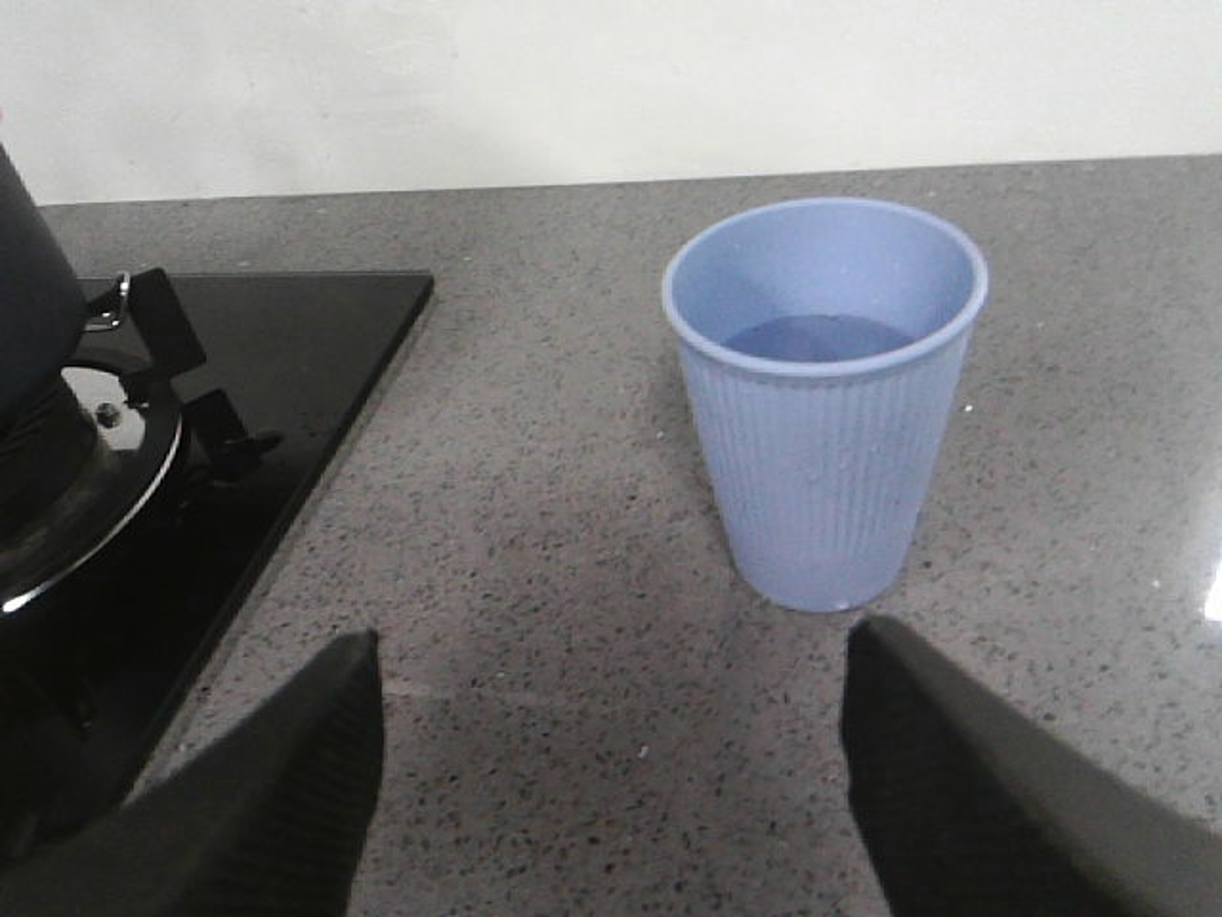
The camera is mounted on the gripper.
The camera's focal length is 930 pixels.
How long is the pale blue ribbed cup at pixel (x=825, y=400), measured along its longest visible side?
=> It measures roughly 0.117 metres.
Distance of the pale blue ribbed cup at pixel (x=825, y=400) from the lens?
=> Estimated at 0.221 metres.
In the real world, how wide is the pale blue ribbed cup at pixel (x=825, y=400)?
=> Close to 0.073 metres.
